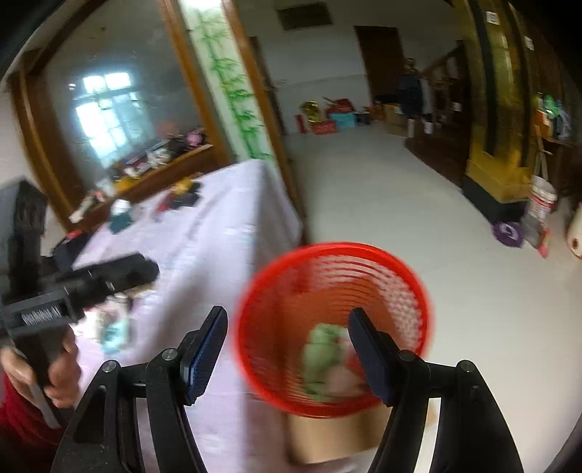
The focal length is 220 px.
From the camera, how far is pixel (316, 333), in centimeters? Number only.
28.7
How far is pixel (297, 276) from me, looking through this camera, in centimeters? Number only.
30.2
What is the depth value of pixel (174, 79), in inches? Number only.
28.9
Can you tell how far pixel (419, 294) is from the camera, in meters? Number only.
0.201
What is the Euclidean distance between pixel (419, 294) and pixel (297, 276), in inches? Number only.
6.3
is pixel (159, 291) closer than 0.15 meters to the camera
No.
